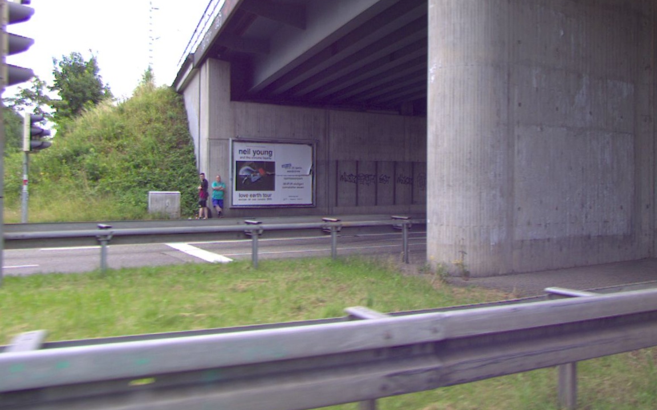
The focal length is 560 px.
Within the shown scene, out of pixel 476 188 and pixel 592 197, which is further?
pixel 592 197

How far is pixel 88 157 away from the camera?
24.0 meters

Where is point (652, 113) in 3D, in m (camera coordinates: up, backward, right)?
(1.60, -9.94, 5.90)

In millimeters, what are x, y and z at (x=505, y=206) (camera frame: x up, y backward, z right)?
(-16, -8173, 2594)

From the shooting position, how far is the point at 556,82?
8.62m

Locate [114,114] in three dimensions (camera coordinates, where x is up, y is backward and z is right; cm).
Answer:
(435, -2809, -1060)

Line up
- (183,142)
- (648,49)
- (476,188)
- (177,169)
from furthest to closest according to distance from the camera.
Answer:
(183,142) → (177,169) → (648,49) → (476,188)

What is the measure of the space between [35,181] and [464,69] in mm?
20376

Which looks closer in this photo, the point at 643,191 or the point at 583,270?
the point at 583,270

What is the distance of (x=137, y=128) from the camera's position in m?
27.2

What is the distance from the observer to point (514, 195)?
8.25m

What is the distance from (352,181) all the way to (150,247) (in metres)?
13.8

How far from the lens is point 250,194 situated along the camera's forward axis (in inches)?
911

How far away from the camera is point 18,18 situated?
23.0ft

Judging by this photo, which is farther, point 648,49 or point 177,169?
point 177,169

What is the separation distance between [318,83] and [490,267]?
17.3 meters

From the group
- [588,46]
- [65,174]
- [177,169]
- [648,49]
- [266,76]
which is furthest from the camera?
[177,169]

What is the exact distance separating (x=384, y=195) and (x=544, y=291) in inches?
782

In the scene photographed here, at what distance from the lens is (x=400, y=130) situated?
2684 cm

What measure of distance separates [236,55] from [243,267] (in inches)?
708

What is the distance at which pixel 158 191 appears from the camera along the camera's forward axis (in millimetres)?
21578

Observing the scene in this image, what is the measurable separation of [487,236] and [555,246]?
151 cm

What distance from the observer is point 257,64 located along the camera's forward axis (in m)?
22.2
